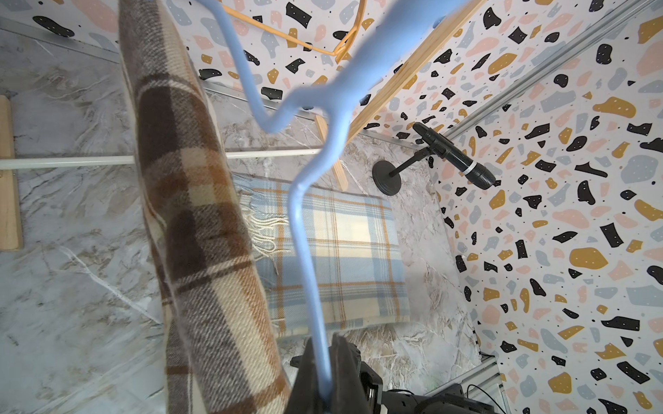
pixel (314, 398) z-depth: 6 centimetres
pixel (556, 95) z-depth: 67 centimetres
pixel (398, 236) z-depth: 69 centimetres
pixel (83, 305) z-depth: 32 centimetres
